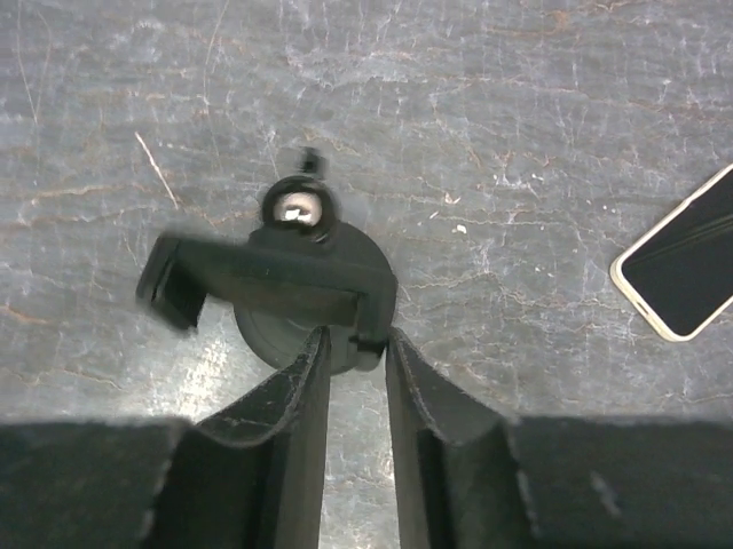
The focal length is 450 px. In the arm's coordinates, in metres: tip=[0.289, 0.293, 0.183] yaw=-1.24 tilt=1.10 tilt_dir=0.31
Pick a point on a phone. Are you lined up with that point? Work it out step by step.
Phone: pixel (676, 275)
Spot straight below the gripper: (358, 337)
Error right in the image ≈ 0.243 m
Error up in the image ≈ 0.062 m
Image right, in the arm's axes = (cos(yaw), sin(yaw)) = (cos(-1.24), sin(-1.24)) = (0.325, -0.946)
Image up, in the arm's axes = (-sin(yaw), cos(yaw)) = (0.946, 0.325)
Move = error right * image right + error up * image up = 0.243 * (0.325, -0.946) + 0.062 * (0.946, 0.325) = (0.138, -0.210) m
Goal = tip + move = (0.289, 0.293) + (0.138, -0.210) = (0.427, 0.083) m
Length of the move = sqrt(0.138^2 + (-0.210)^2) = 0.251 m
Lined up (within 0.02 m)? 0.251 >= 0.02, so no
